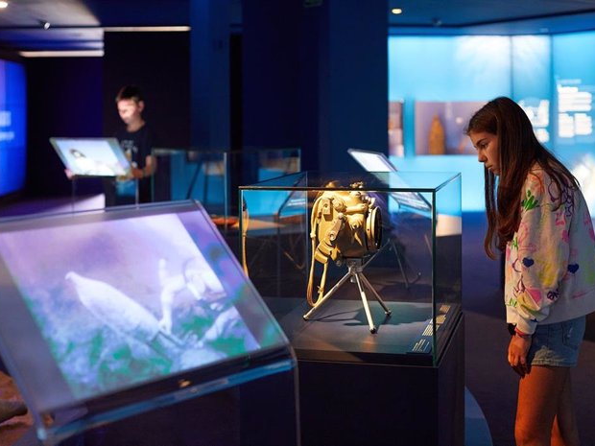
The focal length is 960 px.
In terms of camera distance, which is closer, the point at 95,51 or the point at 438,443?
the point at 438,443

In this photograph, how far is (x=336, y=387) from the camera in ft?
9.26

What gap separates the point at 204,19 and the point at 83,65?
11561 millimetres

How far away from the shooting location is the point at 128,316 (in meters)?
1.89

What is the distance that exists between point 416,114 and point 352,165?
21.6 feet

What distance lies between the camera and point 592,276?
272 centimetres

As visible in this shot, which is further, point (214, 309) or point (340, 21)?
point (340, 21)

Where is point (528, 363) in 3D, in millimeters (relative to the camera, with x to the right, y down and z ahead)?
(660, 404, 2747)

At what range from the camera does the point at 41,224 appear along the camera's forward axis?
1.91 metres

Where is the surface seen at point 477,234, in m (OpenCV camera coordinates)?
(2.34, 0.15, 12.49)

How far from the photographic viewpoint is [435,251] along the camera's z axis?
275 centimetres

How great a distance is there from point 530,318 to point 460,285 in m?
0.94

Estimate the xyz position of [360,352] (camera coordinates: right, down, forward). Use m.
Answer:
(0.18, 0.38, 2.83)

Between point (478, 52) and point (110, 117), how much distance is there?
6.04 m

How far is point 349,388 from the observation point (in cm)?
281

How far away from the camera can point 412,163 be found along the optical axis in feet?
49.3

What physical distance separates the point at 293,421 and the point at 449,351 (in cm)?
53

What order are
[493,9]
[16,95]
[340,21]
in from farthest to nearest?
[16,95], [493,9], [340,21]

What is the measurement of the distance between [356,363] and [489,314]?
4763mm

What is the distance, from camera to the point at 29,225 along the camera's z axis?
188 cm

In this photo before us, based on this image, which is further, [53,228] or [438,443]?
[438,443]

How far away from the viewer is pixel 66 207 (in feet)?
57.3

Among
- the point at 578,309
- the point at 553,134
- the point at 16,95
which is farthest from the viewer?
the point at 16,95
